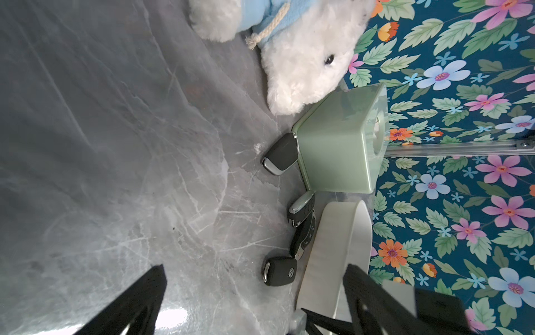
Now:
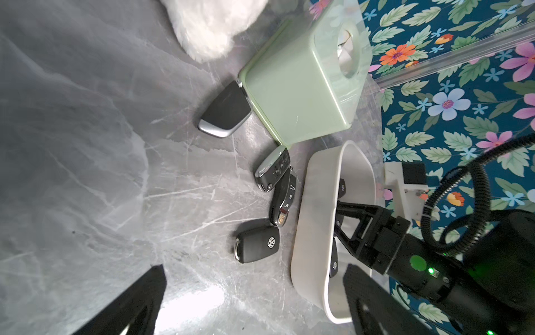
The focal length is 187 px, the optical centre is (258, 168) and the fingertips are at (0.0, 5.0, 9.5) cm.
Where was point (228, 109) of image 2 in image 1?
[285, 154]
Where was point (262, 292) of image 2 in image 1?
[272, 317]
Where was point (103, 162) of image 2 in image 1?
[202, 177]
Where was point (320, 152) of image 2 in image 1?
[334, 203]
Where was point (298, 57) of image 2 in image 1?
[349, 133]
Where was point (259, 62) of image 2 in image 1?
[309, 122]
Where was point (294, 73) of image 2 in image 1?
[342, 142]
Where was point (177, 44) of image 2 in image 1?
[264, 99]
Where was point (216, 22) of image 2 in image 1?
[299, 95]
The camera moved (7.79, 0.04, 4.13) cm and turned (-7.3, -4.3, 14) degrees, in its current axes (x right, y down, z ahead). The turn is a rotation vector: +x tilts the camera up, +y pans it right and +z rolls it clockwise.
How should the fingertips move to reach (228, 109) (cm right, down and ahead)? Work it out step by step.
Same point in image 1: (285, 154)
Lens distortion: small
With the camera's turn undone = (285, 154) rotated by (7.3, 4.3, -14) degrees = (293, 121)
Shift in x = 293 - 228 = 65 px
Pixels from centre = 293 - 258 = 35 px
Depth = (focal length * move right - pixels from centre * move ahead) / shift = (187 * 7.79 - 35 * 4.13) / 65 = (1456.73 - 144.55) / 65 = 1312.18 / 65 = 20.2 cm
Right of the camera: about -3.3 cm
Down from the camera: about -6.0 cm
From the fingertips = (right, down, depth) - fingertips = (-3.3, -6.0, 20.2) - (0.0, 5.0, 9.5) = (-3.3, -11.0, 10.7) cm
Is that point where the fingertips would close? no
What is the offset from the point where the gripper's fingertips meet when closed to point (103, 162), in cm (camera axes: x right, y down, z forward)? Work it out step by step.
Same point in image 1: (202, 177)
Lens distortion: small
With the camera's turn undone = (202, 177) rotated by (7.3, 4.3, -14) degrees = (218, 165)
Shift in x = 218 - 103 = 115 px
Pixels from centre = 218 - 258 = -40 px
Depth = (focal length * move right - pixels from centre * move ahead) / shift = (187 * 7.79 - (-40) * 4.13) / 115 = (1456.73 - (-165.2)) / 115 = 1621.93 / 115 = 14.1 cm
Right of the camera = (x - centre x) * depth / focal length = (103 - 258) * 14.1 / 187 = -11.7 cm
Down from the camera = (y - centre y) * depth / focal length = (162 - 168) * 14.1 / 187 = -0.5 cm
From the fingertips = (right, down, depth) - fingertips = (-11.7, -0.5, 14.1) - (0.0, 5.0, 9.5) = (-11.7, -5.5, 4.6) cm
Is that point where the fingertips would close? no
